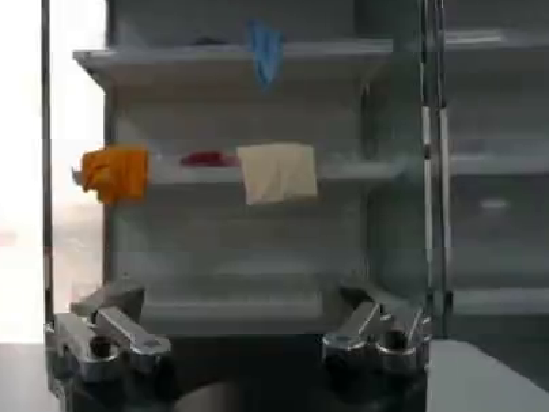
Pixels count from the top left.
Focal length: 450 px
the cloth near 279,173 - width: 18.9cm.
